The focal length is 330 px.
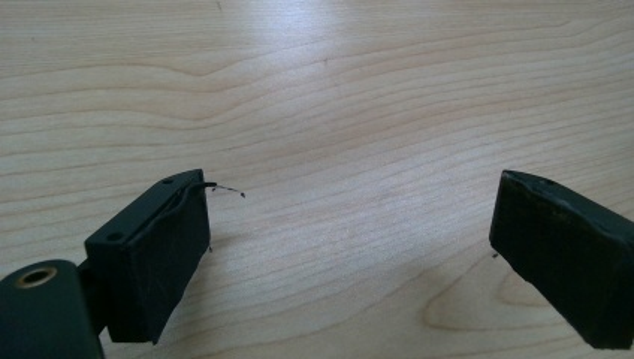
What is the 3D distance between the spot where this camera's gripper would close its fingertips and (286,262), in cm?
2.9

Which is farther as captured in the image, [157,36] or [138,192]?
[157,36]

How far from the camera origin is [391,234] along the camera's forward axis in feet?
0.375

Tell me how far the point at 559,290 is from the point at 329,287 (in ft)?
0.195

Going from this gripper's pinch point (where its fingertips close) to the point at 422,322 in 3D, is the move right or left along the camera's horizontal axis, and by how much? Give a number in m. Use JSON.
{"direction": "right", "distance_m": 0.023}

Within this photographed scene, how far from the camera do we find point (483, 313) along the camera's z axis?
0.340 ft

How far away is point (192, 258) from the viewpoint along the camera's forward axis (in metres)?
0.081

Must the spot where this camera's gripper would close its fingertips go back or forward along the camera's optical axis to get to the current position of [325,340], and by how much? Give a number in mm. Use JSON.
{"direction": "back", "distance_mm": 19}

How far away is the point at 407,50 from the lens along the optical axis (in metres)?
0.167

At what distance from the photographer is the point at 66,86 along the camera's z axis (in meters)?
0.132

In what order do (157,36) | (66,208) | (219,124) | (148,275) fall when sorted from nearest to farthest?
1. (148,275)
2. (66,208)
3. (219,124)
4. (157,36)

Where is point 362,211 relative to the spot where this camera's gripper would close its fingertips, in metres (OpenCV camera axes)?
(0.007, 0.004, 0.004)

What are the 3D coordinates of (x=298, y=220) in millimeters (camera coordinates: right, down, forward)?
(-6, 14, 113)

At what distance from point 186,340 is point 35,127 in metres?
0.099

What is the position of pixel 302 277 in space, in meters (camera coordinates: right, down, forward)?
(-0.004, 0.031, 0.103)

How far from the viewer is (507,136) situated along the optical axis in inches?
5.65

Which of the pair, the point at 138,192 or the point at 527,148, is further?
the point at 527,148

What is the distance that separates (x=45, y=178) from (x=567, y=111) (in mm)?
223

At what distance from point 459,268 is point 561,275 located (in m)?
0.042

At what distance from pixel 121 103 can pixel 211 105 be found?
0.035 meters

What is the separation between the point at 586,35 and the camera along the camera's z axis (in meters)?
0.193

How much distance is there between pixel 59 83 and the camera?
13.3 centimetres

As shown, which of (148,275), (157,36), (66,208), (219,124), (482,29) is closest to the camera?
(148,275)

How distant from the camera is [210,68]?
0.146 m

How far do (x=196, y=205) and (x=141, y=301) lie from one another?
0.027m

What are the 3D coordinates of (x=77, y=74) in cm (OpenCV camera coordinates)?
(-10.1, -4.5, 13.6)
